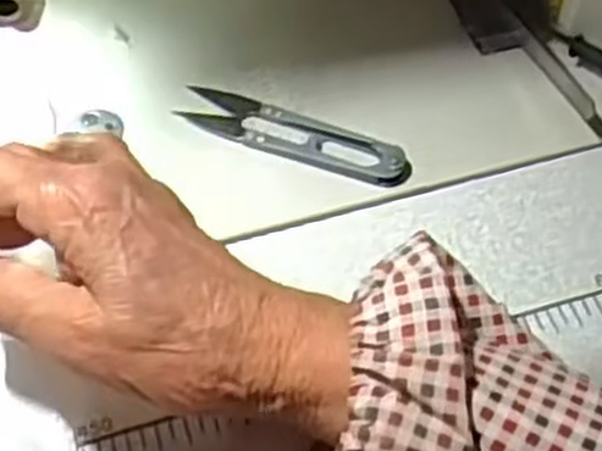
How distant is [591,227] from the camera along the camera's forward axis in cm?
38.6

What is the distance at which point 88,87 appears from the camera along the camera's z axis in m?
0.434

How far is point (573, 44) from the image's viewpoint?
0.429 meters

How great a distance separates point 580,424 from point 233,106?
210 mm

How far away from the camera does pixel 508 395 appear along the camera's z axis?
0.300 metres

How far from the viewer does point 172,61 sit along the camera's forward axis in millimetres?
442

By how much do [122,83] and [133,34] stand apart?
0.030 meters

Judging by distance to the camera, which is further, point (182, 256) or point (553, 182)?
point (553, 182)

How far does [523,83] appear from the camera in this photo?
0.429 meters

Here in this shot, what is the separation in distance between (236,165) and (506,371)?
0.508 ft

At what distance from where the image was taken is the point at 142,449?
0.335 metres

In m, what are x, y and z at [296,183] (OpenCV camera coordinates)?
(-0.002, -0.017, 0.400)

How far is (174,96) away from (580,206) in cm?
18.3

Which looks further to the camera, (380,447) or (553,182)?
(553,182)

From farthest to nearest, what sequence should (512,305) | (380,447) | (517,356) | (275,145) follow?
(275,145) → (512,305) → (517,356) → (380,447)

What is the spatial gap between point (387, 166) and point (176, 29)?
0.127 m

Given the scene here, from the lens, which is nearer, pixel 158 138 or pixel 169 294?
pixel 169 294

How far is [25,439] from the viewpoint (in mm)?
330

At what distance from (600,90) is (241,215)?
0.173 metres

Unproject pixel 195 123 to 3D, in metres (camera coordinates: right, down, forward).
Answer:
(-0.045, -0.044, 0.421)

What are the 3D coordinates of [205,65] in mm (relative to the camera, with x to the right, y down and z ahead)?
(-43, -73, 442)

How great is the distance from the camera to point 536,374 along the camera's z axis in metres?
0.313

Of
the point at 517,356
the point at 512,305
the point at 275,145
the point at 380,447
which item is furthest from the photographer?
the point at 275,145
